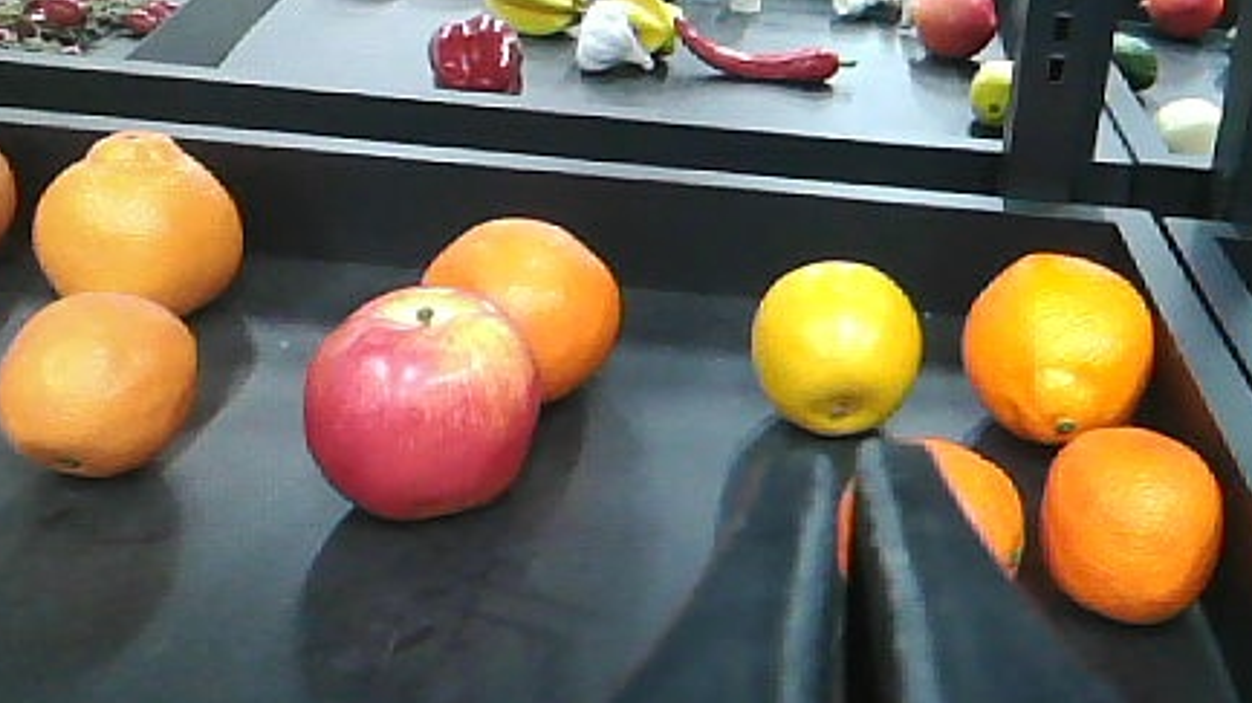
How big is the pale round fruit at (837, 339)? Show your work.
Real span: about 8.3 cm
Endpoints: (837, 261), (837, 435)
Apparent span = 435 - 261 = 174 px
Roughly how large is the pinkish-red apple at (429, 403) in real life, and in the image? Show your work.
Real span: about 9.1 cm
Endpoints: (305, 403), (539, 403)
Apparent span = 539 - 305 = 234 px
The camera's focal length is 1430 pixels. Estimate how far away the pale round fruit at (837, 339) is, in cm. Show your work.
Depth = focal length * real span / apparent span = 1430 * 8.3 / 174 = 68.2 cm
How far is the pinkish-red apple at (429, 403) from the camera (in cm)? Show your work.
Depth = focal length * real span / apparent span = 1430 * 9.1 / 234 = 55.6 cm
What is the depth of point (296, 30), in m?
1.279
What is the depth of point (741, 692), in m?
0.078
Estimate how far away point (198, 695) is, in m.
0.497
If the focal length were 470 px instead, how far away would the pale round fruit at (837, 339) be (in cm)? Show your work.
Depth = focal length * real span / apparent span = 470 * 8.3 / 174 = 22.4 cm
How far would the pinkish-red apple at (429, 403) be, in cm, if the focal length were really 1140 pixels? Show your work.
Depth = focal length * real span / apparent span = 1140 * 9.1 / 234 = 44.3 cm
